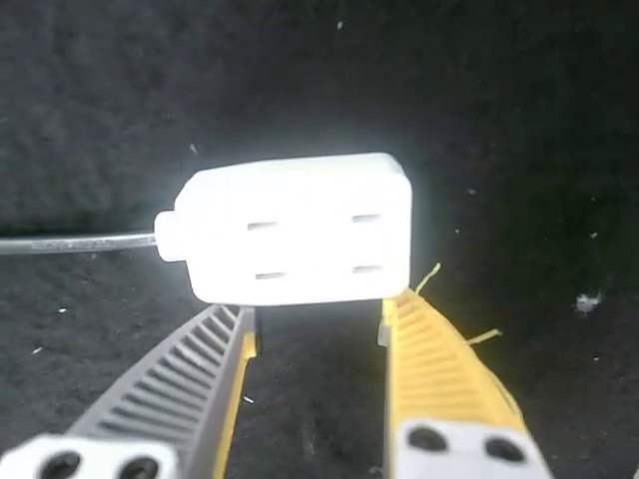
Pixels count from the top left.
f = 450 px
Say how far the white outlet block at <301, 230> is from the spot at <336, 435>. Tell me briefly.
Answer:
Estimated: 86 millimeters.
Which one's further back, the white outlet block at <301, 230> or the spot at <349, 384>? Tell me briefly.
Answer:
The farther one is the spot at <349, 384>.
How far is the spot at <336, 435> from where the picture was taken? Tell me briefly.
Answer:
The camera is 148 millimeters from the spot at <336, 435>.
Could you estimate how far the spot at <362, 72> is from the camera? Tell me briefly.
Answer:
Estimated at 105 millimeters.
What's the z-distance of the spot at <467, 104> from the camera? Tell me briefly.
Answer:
Approximately 108 millimeters.
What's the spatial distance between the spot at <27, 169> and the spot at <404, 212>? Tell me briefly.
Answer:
91 millimeters
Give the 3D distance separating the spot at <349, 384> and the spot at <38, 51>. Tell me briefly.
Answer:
Straight line: 120 millimeters.
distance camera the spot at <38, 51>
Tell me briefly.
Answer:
It's about 101 millimeters away.
